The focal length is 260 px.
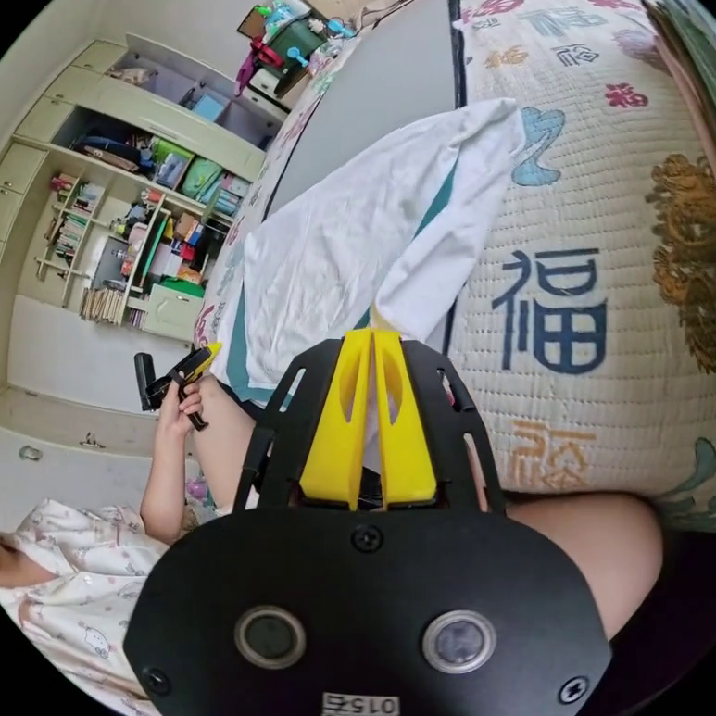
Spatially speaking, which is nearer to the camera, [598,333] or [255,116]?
[598,333]

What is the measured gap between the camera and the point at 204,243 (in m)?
2.400

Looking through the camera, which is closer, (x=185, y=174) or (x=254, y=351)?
(x=254, y=351)

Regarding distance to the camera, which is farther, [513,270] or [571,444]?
[513,270]

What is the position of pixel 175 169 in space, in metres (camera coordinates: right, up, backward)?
(-1.922, 1.873, -1.857)

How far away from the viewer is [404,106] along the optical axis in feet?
0.960

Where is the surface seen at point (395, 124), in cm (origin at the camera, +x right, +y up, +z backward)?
(5.2, 35.7, -29.9)

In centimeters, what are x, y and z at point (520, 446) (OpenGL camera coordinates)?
(12.2, -7.0, -16.9)

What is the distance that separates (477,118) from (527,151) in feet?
0.221

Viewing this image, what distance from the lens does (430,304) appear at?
21.0 centimetres

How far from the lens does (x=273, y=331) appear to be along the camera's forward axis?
1.370 ft

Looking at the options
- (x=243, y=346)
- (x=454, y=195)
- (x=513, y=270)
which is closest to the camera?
(x=513, y=270)

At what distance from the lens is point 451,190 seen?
0.219 metres

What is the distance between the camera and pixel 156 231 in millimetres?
2031

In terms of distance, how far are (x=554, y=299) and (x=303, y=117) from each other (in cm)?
114.7

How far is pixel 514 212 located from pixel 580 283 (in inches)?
3.52

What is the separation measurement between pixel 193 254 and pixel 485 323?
3.206 m

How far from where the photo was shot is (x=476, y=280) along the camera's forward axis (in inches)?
7.91

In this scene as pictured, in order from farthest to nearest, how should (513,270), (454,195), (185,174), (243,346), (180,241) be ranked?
(180,241) → (185,174) → (243,346) → (454,195) → (513,270)

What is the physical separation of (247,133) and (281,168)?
294.8 cm

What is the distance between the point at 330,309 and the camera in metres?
0.322

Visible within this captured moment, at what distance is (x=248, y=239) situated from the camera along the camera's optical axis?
0.612m

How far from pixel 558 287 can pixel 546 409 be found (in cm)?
9.4
